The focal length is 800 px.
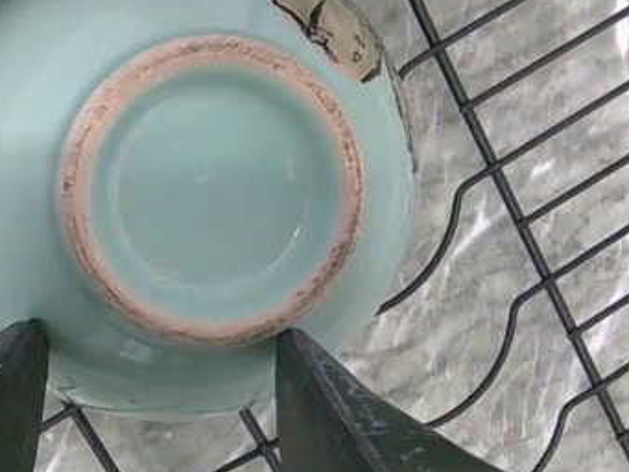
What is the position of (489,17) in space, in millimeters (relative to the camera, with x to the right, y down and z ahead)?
(49, -62, 238)

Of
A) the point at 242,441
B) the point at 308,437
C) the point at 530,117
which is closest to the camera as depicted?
the point at 308,437

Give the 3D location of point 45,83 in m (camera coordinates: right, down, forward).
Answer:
(-0.045, -0.026, 0.129)

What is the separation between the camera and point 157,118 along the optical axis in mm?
129

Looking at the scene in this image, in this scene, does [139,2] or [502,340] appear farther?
[502,340]

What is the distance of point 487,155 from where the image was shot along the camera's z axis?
24.1 centimetres

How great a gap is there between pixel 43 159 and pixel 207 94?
2.9 centimetres

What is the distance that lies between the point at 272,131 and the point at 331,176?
0.013 metres

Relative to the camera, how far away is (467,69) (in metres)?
0.237

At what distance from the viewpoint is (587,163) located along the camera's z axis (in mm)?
254

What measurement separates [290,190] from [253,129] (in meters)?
0.012

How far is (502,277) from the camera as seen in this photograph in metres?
0.250

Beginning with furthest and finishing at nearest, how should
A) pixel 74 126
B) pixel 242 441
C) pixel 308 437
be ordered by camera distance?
pixel 242 441
pixel 74 126
pixel 308 437

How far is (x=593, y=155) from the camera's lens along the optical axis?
0.834 feet

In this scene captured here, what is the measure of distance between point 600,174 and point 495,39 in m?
0.053

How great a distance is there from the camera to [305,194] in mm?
136

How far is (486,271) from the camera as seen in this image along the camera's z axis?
24.8 centimetres

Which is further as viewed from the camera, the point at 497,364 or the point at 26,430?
the point at 497,364

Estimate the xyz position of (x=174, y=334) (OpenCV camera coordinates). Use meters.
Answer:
(-0.024, 0.017, 0.134)

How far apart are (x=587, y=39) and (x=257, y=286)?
6.24 inches

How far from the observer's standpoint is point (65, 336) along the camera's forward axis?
138 mm
